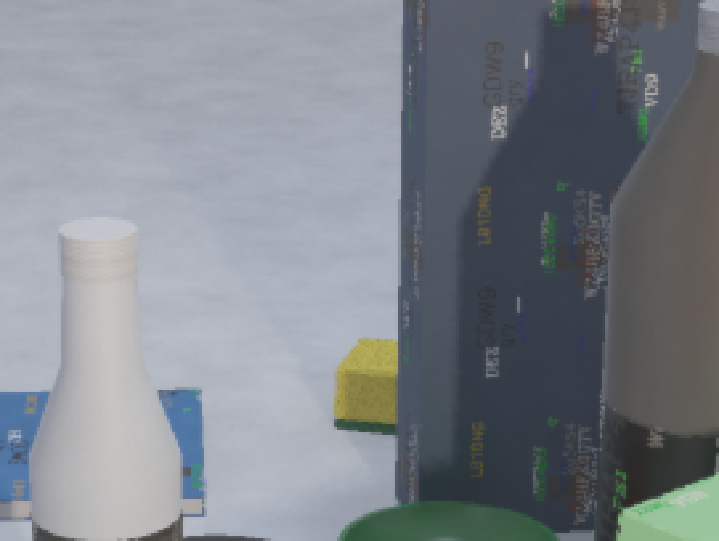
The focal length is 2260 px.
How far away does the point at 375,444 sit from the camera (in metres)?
1.268

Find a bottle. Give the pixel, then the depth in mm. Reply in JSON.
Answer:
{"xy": [107, 539], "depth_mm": 862}

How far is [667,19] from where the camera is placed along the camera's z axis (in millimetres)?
1082

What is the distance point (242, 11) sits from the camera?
8.078 ft

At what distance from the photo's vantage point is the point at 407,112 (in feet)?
3.673
